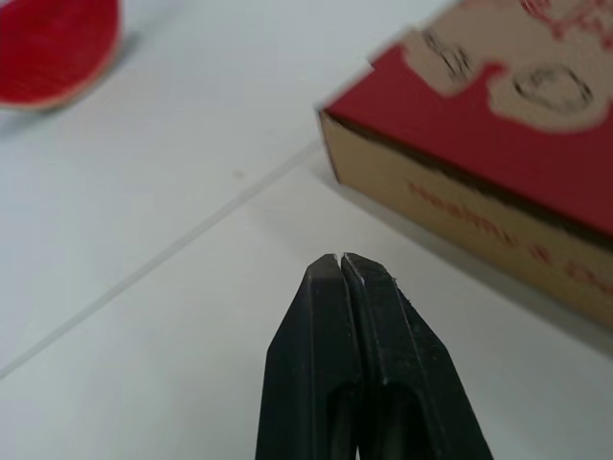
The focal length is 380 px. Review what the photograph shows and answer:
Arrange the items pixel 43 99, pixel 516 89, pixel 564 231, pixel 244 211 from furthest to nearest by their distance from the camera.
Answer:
pixel 43 99 → pixel 244 211 → pixel 516 89 → pixel 564 231

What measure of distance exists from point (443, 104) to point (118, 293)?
0.157 m

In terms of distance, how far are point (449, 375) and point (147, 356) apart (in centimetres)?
12.5

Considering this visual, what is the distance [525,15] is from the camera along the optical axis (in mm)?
152

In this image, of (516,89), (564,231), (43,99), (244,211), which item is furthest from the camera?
(43,99)

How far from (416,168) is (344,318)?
0.081 metres

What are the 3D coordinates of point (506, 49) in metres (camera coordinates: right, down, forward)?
(0.076, -0.070, 0.143)

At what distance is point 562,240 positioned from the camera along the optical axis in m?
0.107

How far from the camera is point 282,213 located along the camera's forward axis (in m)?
0.177

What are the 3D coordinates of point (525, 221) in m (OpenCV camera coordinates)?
(0.065, -0.003, 0.113)

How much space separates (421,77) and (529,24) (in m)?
0.047

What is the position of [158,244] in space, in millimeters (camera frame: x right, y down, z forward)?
(-72, 6, 182)

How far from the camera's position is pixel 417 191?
0.142 meters

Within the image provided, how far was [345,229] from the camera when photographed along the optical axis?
164 mm

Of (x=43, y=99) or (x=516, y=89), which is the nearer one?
(x=516, y=89)

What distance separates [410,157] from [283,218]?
0.220 feet

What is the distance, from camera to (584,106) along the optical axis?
4.66 inches

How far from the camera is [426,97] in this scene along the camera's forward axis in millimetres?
140

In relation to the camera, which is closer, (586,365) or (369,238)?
(586,365)

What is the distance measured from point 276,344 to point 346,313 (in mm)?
14

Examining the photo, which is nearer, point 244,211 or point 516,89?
point 516,89

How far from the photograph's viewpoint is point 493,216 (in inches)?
4.76

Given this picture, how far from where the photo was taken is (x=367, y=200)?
0.561ft
